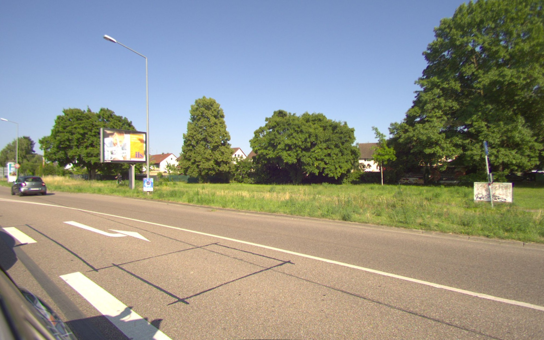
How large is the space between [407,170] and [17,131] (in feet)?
179

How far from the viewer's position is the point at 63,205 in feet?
48.5

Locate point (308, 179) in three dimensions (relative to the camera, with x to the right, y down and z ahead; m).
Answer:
(6.28, 1.50, 43.18)

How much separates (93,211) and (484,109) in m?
33.8

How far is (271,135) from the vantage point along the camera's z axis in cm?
3758

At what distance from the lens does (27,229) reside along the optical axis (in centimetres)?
798

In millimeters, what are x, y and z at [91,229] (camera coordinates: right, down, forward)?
(-4938, 1655, 7929)

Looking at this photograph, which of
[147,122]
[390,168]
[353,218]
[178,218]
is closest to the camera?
[353,218]

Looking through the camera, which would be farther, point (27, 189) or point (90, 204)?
point (27, 189)

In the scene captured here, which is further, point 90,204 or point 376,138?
point 376,138

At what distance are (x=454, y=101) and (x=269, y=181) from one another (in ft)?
98.4

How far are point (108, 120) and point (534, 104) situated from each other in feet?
211

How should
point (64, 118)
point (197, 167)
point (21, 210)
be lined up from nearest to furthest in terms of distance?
point (21, 210)
point (197, 167)
point (64, 118)

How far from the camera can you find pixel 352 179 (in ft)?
146

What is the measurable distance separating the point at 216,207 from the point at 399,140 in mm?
28385

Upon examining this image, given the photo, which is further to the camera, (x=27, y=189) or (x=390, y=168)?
(x=390, y=168)

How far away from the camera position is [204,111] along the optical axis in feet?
157

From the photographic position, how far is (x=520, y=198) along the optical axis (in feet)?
51.7

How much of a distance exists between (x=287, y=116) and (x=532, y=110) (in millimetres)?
29057

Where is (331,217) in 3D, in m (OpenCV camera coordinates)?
(2.13, 1.58, 9.42)

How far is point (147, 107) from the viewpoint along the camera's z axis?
1981cm

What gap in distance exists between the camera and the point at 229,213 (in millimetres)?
12211

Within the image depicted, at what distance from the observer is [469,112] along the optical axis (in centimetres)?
2855
